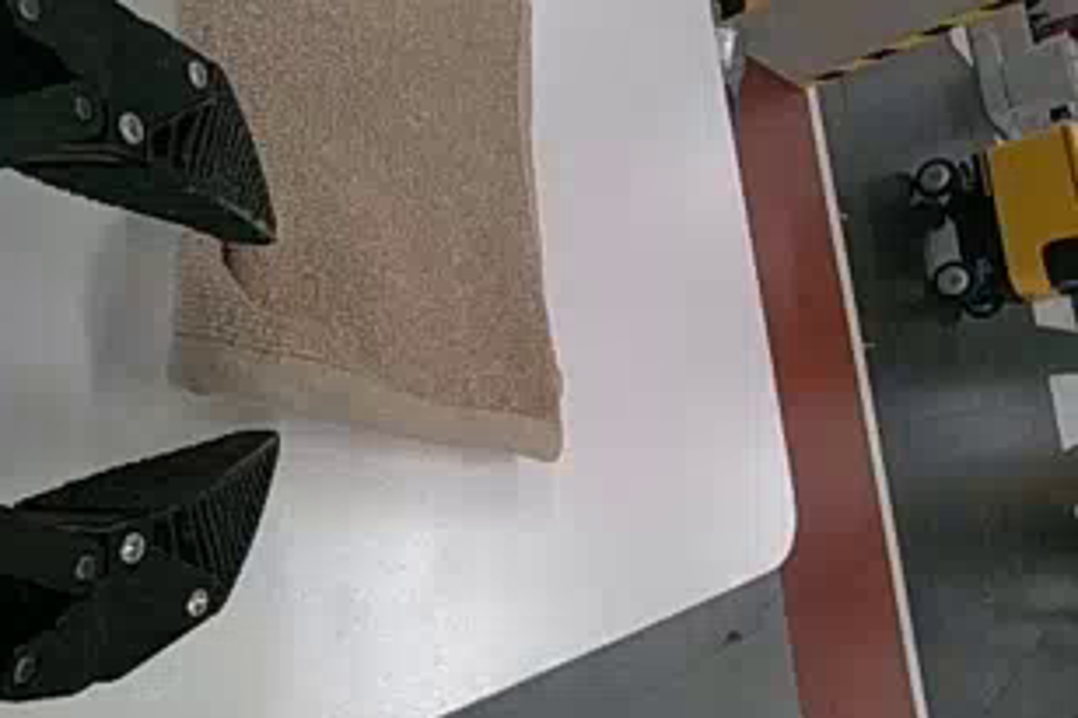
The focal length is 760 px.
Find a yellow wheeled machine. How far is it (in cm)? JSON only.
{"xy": [1023, 243], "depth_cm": 342.2}
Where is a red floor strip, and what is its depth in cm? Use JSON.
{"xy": [838, 576], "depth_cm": 241.2}
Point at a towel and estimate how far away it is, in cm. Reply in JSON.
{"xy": [369, 323], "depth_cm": 27.0}
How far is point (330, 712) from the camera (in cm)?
23.5
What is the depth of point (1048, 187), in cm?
339.2
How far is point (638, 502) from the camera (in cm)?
36.8
